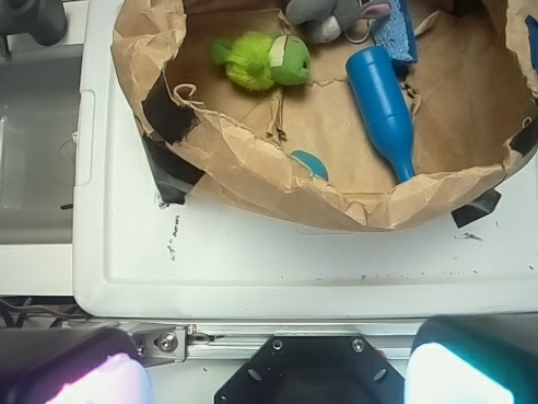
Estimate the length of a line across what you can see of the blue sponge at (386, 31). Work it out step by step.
Actual span ≈ 3.1 cm
Endpoints: (371, 35), (413, 25)
Apparent span = √((413 - 371)² + (35 - 25)²) = 43 px
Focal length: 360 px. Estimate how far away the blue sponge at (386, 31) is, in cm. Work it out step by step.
Depth = focal length · actual span / apparent span = 360 · 3.1 / 43 = 26.0 cm
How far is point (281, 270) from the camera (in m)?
0.275
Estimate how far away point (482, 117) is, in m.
0.269
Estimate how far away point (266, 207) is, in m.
0.182
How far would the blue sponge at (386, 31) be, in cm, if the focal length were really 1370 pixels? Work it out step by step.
Depth = focal length · actual span / apparent span = 1370 · 3.1 / 43 = 98.8 cm
